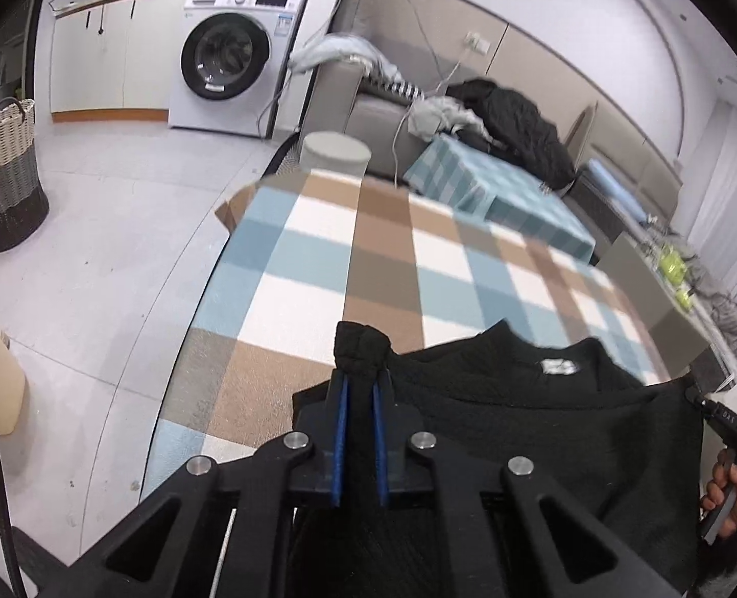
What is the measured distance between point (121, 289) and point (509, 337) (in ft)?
3.151

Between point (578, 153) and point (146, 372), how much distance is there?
121.32 inches

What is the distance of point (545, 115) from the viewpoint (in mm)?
1937

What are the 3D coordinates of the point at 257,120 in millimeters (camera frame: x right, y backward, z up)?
(-607, -1474, 994)

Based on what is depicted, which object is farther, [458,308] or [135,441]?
[135,441]

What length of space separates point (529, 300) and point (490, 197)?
722 millimetres

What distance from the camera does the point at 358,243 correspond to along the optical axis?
30.4 cm

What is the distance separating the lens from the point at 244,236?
270 mm

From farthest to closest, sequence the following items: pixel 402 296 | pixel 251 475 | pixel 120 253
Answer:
1. pixel 120 253
2. pixel 402 296
3. pixel 251 475

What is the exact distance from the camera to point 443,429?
0.577 ft

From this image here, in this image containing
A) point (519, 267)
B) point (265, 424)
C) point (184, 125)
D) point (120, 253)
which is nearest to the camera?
point (265, 424)

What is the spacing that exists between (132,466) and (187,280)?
1.807 feet

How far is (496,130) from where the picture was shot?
134.0 cm

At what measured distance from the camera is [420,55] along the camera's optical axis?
65.88 inches

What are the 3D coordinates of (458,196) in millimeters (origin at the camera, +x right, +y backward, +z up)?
(338, -1101, 383)

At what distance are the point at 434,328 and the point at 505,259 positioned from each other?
0.180 m

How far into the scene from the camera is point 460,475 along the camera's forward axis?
63mm

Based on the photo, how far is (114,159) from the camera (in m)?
1.105

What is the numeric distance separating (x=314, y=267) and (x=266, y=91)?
160.9 cm

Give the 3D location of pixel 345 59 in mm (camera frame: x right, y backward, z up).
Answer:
(-96, -1115, 1077)

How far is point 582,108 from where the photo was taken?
6.008 feet

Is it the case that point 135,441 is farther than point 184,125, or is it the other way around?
point 184,125

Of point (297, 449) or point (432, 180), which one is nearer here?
point (297, 449)
